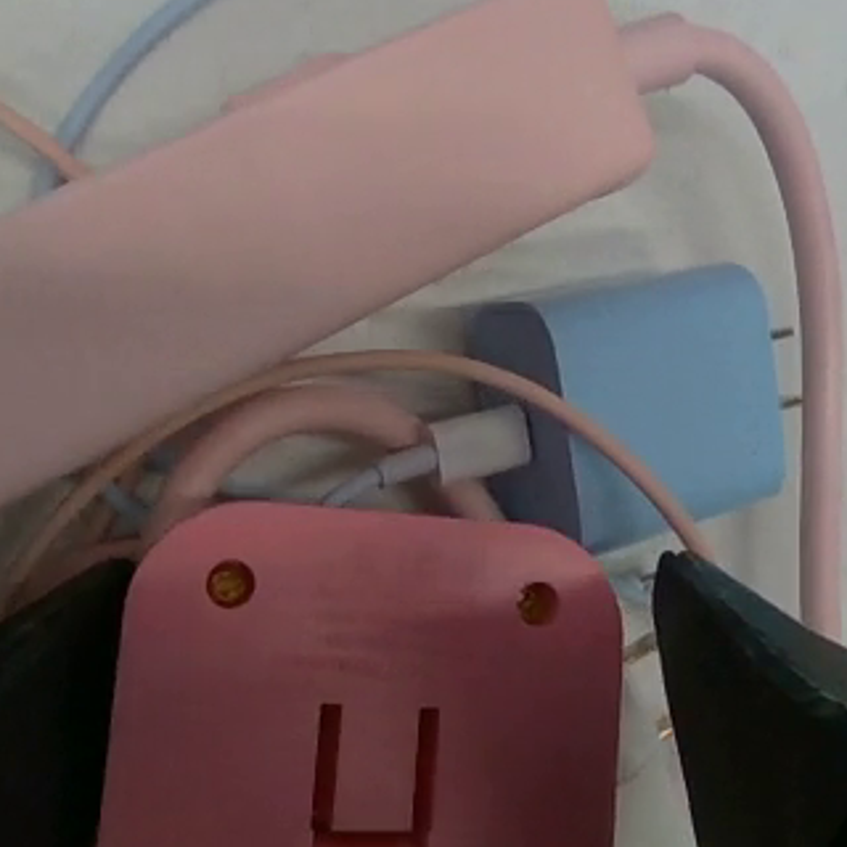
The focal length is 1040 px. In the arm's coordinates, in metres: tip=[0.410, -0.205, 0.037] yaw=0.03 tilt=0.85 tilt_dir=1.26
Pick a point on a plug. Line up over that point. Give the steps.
Plug: at (361, 684)
Where the gripper would land: (399, 570)
Gap right in the image ≈ -0.016 m
Gap up in the image ≈ -0.004 m
Image right, in the arm's axes = (cos(yaw), sin(yaw)) = (cos(0.03), sin(0.03)) = (1.000, 0.030)
Image up, in the arm's axes = (-sin(yaw), cos(yaw)) = (-0.030, 1.000)
Move = gap right × image right + gap up × image up = -0.016 × (1.000, 0.030) + (-0.004) × (-0.030, 1.000) = (-0.016, -0.004) m
Goal = tip + move = (0.410, -0.205) + (-0.016, -0.004) = (0.394, -0.209) m
Distance to move = √((-0.016)² + (-0.004)²) = 0.016 m
Lined up before moving (within 0.02 m)? 0.016 < 0.02, so yes
